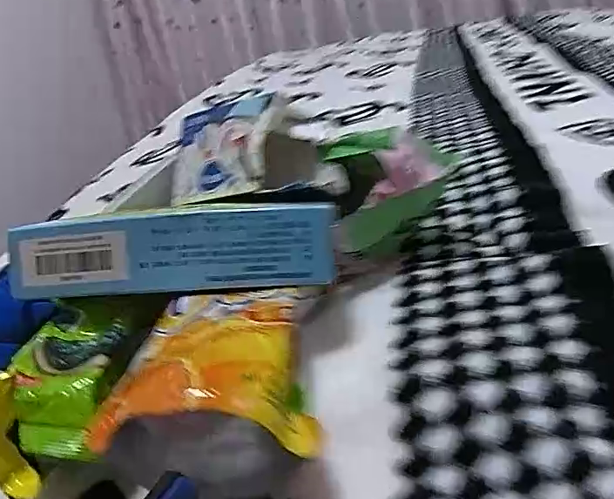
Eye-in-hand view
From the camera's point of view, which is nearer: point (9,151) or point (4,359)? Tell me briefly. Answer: point (4,359)
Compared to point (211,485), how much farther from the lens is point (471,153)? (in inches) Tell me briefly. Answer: Close to 10 inches.
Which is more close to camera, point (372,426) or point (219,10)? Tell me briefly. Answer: Point (372,426) is nearer.
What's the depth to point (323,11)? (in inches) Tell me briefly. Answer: Estimated at 83 inches.
